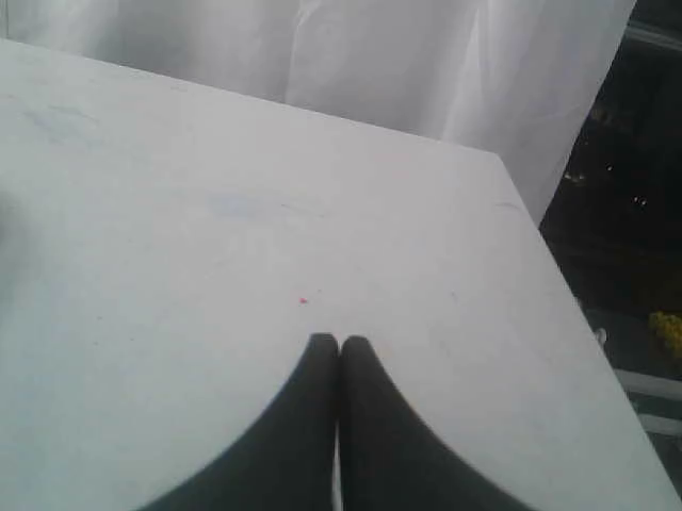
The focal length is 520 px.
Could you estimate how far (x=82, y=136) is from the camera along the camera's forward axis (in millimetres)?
519

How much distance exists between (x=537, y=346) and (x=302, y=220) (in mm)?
221

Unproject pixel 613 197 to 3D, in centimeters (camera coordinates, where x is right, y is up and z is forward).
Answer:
(90.2, 11.4, 174.6)

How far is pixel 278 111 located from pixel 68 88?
9.56 inches

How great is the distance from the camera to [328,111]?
0.79 m

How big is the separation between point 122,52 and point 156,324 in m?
0.57

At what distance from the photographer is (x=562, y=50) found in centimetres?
72.2

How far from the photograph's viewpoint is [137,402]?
288 mm

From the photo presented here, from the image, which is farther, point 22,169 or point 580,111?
point 580,111

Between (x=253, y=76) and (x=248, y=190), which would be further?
(x=253, y=76)

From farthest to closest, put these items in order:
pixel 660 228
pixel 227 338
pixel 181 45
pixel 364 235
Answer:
pixel 660 228 > pixel 181 45 > pixel 364 235 > pixel 227 338

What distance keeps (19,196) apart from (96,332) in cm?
16.8

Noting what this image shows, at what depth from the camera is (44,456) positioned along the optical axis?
0.25m

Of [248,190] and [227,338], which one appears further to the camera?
[248,190]

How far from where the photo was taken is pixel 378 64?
75.3cm

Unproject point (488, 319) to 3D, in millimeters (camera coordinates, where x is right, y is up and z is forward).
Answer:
(116, -69, 410)

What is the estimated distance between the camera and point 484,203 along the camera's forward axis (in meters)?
0.58

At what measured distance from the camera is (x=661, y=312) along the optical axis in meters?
1.28

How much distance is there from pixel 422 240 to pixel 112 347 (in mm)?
282

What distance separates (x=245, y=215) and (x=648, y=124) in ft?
5.10

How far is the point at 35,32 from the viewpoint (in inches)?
29.79

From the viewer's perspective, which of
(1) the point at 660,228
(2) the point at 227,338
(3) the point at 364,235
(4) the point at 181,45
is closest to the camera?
(2) the point at 227,338

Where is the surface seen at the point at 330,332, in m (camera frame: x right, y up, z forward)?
(-0.006, -0.069, 0.361)
